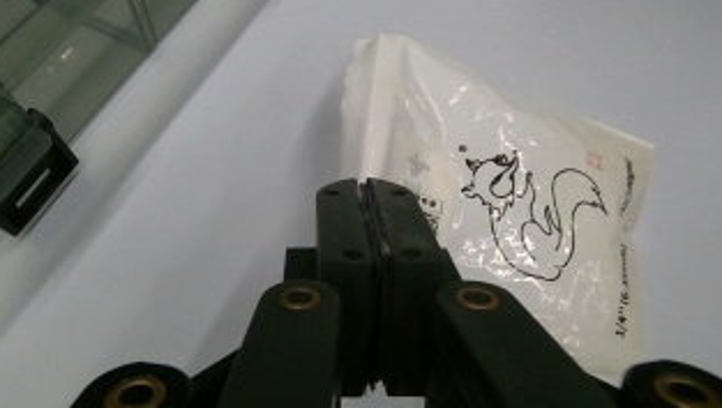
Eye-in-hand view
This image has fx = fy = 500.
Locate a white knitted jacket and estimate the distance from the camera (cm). This image doesn't seem to have a white knitted jacket in it.
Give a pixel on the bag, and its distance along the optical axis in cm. column 520, row 178, 12.5 centimeters
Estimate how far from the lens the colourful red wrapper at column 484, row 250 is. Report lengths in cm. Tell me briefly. I can't answer that: there isn't a colourful red wrapper in the photo.
